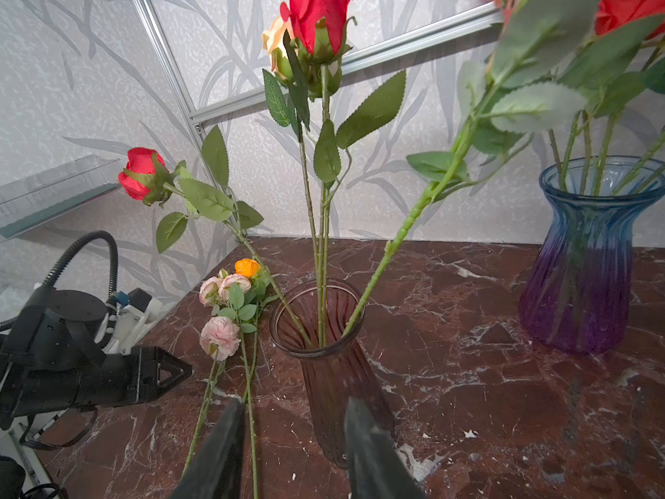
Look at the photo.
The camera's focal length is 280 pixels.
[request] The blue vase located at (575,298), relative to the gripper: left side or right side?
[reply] right
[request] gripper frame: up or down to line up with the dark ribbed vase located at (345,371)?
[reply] down
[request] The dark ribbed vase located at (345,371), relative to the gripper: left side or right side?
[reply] right
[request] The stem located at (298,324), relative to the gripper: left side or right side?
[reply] right
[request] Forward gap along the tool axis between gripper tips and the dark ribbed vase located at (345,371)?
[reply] 13.4 centimeters
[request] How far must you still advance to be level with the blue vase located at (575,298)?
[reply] 21.9 centimeters
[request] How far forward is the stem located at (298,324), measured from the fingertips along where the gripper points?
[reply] 17.9 centimeters
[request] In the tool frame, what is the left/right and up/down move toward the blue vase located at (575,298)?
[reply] right: 35.3 centimeters; down: 11.6 centimeters
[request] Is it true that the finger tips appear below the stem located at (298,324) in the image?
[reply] yes
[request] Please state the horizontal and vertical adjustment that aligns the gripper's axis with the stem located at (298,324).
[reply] right: 1.0 centimeters; down: 11.8 centimeters
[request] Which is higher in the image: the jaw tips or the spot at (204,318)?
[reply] the spot at (204,318)
